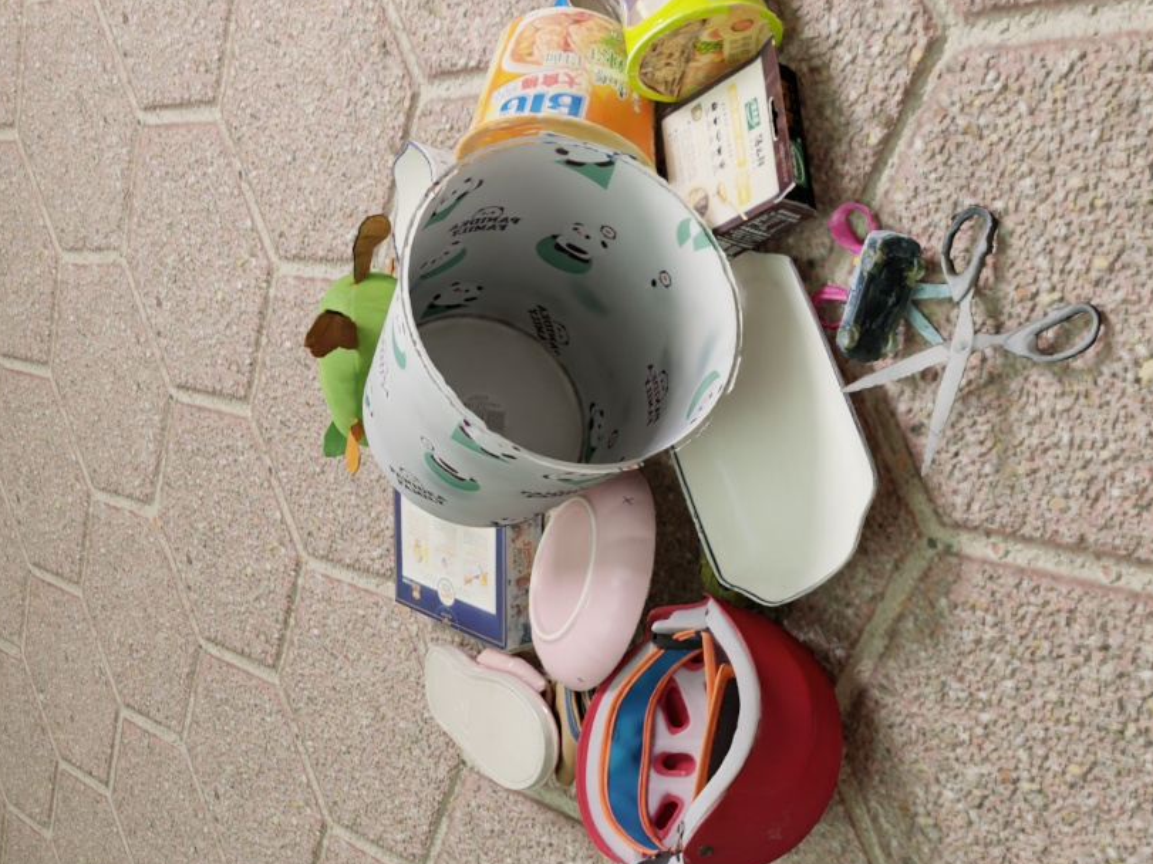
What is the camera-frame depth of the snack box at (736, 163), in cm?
91.2
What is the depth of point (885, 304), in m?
0.850
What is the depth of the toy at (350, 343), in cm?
115.7
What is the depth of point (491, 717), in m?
1.218
